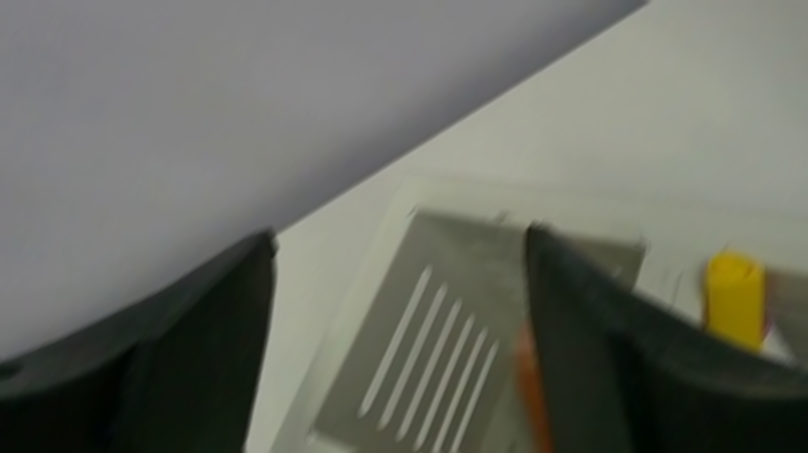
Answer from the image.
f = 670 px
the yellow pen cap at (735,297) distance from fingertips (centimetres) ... 7.8
